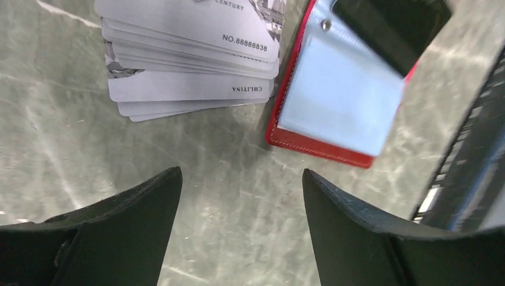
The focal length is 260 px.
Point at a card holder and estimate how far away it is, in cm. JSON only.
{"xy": [330, 123], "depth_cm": 17.1}
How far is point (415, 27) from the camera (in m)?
0.176
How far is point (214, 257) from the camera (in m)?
0.186
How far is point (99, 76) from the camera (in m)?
0.128
